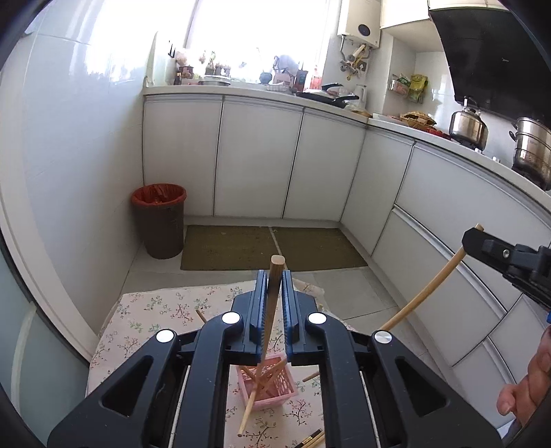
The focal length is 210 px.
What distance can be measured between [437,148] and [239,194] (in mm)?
995

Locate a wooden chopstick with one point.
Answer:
(267, 320)

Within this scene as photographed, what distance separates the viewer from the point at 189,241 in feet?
3.489

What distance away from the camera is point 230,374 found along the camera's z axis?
32.5cm

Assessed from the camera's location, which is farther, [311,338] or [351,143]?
[351,143]

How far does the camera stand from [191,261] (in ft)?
3.099

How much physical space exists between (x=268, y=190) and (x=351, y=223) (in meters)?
0.551

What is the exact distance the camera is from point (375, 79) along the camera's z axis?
1232 mm

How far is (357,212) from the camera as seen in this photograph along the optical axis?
1.190 m

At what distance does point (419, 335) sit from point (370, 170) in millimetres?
891

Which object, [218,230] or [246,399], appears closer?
[246,399]

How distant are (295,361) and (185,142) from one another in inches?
41.76

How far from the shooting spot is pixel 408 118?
1030 millimetres

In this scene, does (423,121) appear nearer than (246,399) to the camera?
No

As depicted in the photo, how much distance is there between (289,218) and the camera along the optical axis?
4.244ft

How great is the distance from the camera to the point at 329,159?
44.33 inches

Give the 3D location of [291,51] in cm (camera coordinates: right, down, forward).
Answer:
(12.4, -135.6, 125.3)

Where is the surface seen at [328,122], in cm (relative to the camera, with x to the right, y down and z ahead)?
(28.2, -54.5, 101.4)
